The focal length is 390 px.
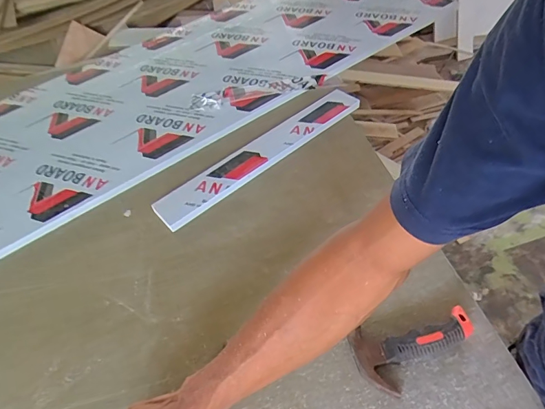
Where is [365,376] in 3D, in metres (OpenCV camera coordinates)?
(0.116, 0.215, 0.489)

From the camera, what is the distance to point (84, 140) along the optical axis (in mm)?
856

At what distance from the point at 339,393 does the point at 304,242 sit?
23.7 cm

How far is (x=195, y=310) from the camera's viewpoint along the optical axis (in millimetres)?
594

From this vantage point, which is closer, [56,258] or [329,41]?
[56,258]

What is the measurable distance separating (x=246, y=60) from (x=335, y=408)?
82.3 cm

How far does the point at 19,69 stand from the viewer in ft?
7.201

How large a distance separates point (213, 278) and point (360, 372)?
0.264 metres

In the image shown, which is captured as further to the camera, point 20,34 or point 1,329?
point 20,34

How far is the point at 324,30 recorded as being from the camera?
1042mm

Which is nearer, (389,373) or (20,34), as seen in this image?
(389,373)

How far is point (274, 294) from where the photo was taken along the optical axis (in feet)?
1.312

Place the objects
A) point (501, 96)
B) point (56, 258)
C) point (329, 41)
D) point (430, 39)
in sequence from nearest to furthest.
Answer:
point (501, 96) < point (56, 258) < point (329, 41) < point (430, 39)

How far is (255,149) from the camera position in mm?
785

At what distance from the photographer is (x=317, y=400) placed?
49.0 cm

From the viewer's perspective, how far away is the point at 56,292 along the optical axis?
63.3 centimetres

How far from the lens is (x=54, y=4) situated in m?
2.109

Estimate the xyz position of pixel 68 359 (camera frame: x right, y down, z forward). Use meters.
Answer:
(-0.288, 0.219, 0.553)

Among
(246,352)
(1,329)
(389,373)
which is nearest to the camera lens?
(246,352)

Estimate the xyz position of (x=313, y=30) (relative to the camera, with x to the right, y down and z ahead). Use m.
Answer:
(0.110, -0.467, 1.053)

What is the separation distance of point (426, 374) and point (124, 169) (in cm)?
64.0

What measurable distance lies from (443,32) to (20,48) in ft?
7.533

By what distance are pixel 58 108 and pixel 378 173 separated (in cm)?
76.9
